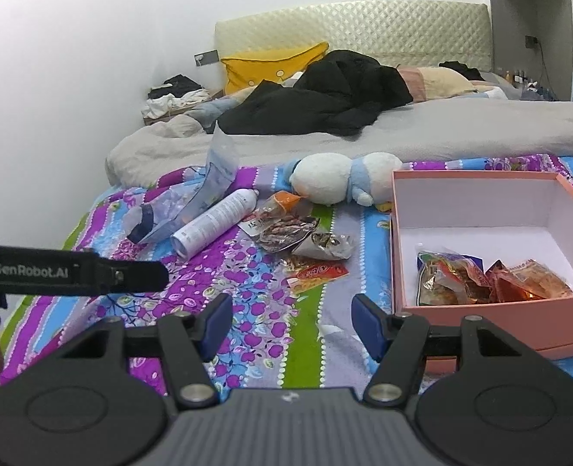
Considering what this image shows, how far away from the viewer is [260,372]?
36.2cm

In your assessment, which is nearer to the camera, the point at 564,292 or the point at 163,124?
the point at 564,292

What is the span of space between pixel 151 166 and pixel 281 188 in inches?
17.24

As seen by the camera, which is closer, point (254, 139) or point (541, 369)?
point (541, 369)

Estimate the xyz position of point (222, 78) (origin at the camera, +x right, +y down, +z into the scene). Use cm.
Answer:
(-43.4, -102.7, 194.9)

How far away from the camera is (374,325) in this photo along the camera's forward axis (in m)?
0.10

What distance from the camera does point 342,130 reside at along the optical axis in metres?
0.85

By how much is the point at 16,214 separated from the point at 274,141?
0.99 meters

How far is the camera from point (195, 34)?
1812mm

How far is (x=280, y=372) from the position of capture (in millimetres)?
360

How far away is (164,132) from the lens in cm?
101.6

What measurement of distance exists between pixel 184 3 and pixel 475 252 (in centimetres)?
222.8

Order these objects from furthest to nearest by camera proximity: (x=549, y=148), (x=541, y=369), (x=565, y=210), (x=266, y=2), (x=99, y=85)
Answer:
(x=266, y=2) → (x=99, y=85) → (x=549, y=148) → (x=565, y=210) → (x=541, y=369)

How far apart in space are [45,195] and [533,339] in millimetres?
1489

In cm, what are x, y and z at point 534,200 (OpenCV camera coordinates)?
(45.0, -5.6, 45.4)

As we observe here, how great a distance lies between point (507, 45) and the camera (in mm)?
1461

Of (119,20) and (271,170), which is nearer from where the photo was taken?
(271,170)

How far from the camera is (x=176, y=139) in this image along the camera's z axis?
96.5 centimetres

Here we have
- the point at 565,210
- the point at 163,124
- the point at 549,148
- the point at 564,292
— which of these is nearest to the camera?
the point at 564,292

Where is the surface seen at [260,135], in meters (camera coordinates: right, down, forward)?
(-0.077, -0.282, 0.903)

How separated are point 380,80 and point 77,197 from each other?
52.22 inches

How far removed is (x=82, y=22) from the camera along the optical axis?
1.08m

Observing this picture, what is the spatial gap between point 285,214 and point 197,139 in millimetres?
488
